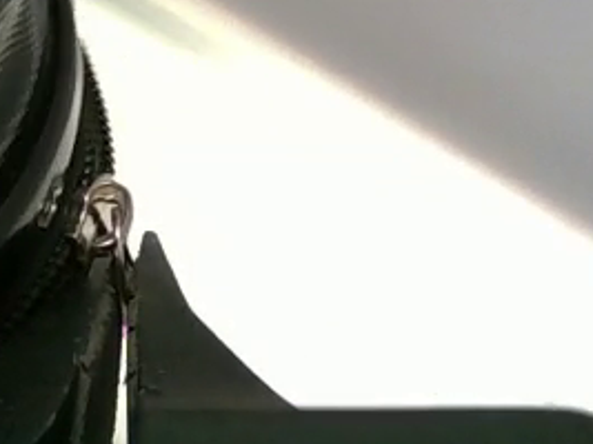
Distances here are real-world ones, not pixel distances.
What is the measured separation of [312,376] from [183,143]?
0.272ft

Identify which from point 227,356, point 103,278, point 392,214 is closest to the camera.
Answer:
point 227,356

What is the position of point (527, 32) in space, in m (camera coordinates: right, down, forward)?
(0.060, -0.050, 0.236)

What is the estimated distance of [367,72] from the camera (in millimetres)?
290

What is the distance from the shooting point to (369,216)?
0.862 ft

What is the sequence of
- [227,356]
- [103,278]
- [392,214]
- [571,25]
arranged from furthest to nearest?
[392,214] > [571,25] > [103,278] > [227,356]

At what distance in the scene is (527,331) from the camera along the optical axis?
24.8cm

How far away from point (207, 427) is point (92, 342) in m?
0.065

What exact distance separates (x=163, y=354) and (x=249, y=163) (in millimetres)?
177

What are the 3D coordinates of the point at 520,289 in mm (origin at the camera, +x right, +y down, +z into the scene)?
(61, 18, 256)

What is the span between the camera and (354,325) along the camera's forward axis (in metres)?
0.241

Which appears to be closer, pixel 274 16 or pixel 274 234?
pixel 274 234

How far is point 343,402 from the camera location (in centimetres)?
22.9

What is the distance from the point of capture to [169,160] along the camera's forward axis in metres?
0.263

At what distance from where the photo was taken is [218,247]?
24.9 cm

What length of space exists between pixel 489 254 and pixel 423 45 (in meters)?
0.064

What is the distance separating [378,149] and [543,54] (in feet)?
0.199

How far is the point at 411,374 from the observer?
23.6 centimetres

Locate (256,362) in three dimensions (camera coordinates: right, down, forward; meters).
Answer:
(-0.011, 0.037, 0.231)

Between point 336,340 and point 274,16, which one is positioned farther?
point 274,16

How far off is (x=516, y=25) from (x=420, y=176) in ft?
0.189

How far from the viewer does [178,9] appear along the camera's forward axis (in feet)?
0.995

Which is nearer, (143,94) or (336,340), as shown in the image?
(336,340)
